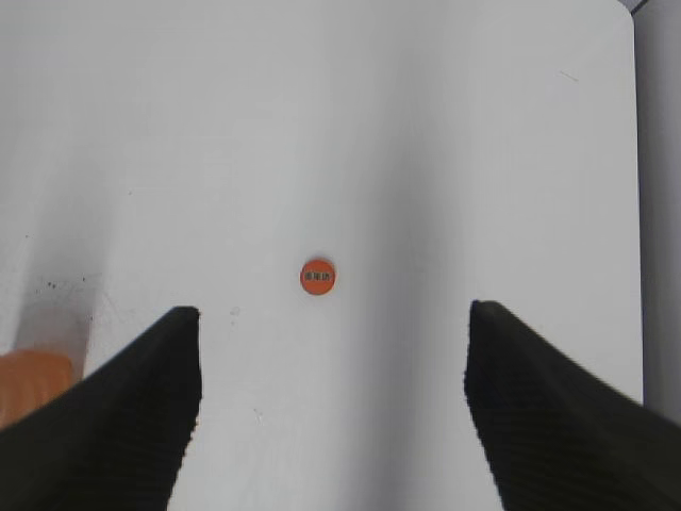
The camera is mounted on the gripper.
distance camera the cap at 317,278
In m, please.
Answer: Approximately 0.433 metres.
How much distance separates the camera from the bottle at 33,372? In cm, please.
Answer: 37.3 centimetres from the camera.
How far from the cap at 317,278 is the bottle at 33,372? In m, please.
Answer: Around 0.216 metres.
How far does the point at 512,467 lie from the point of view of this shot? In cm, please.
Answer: It's 9.7 centimetres away.
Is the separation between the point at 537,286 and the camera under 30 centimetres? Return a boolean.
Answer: False
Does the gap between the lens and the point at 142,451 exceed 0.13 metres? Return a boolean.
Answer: False
